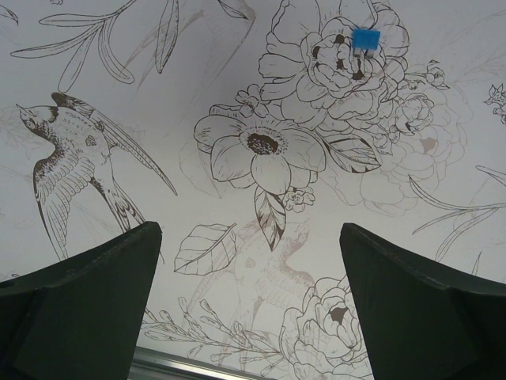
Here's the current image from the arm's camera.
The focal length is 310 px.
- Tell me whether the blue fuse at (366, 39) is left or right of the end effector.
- Right
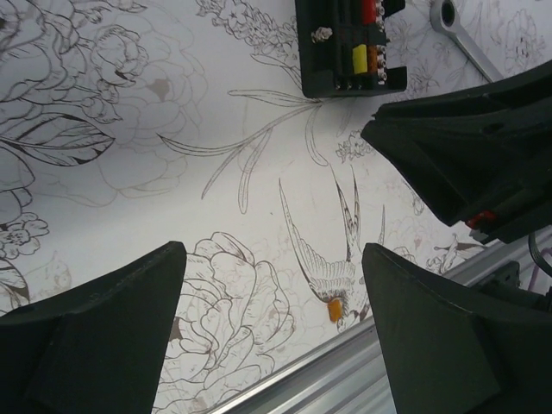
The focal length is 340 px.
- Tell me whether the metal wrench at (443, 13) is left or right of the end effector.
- Right
